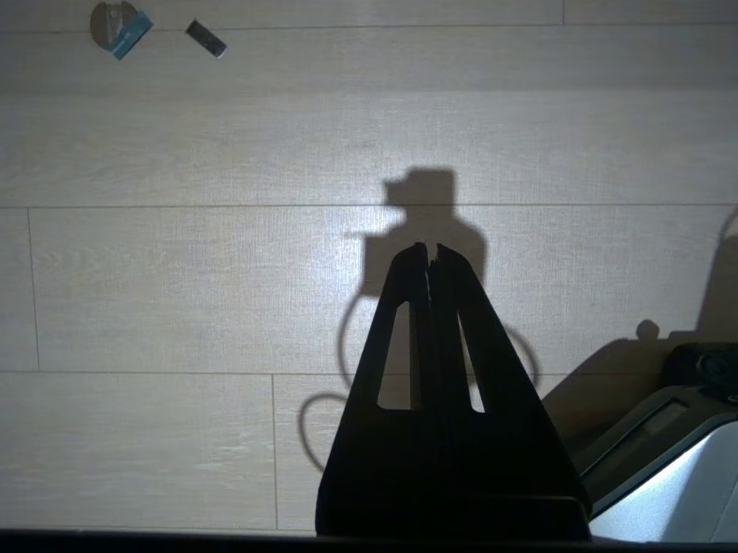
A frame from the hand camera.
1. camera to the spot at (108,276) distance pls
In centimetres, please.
60.2
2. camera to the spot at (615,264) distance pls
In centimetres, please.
56.5
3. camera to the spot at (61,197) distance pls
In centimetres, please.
59.8
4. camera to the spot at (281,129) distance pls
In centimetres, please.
57.5
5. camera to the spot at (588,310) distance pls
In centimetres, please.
57.1
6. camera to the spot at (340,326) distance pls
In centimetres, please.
58.9
